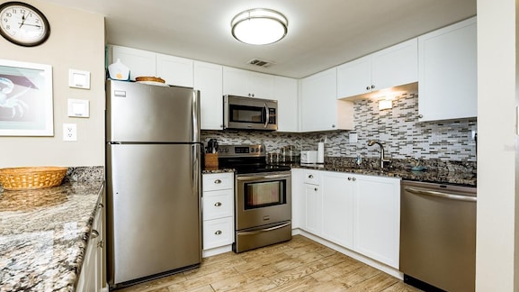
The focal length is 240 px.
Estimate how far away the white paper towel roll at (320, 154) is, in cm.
332.2
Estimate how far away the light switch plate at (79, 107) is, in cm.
175.4
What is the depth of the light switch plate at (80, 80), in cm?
174.9
